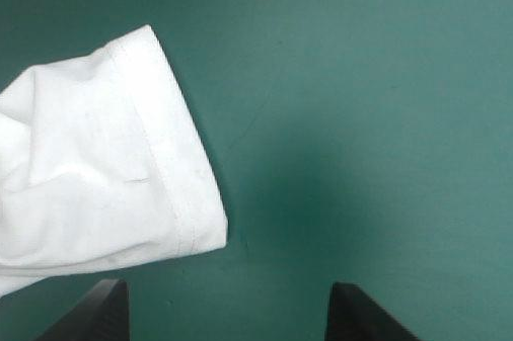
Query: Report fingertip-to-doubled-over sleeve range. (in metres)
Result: 0.122
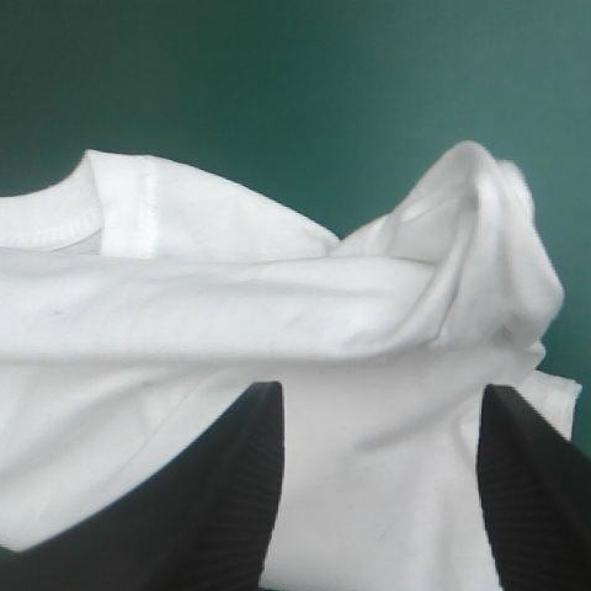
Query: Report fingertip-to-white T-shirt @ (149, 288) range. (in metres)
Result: 0.146
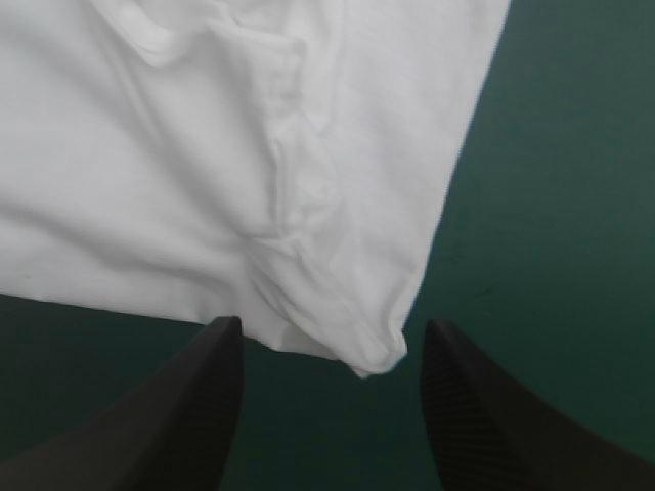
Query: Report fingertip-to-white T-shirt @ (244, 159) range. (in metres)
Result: 0.110
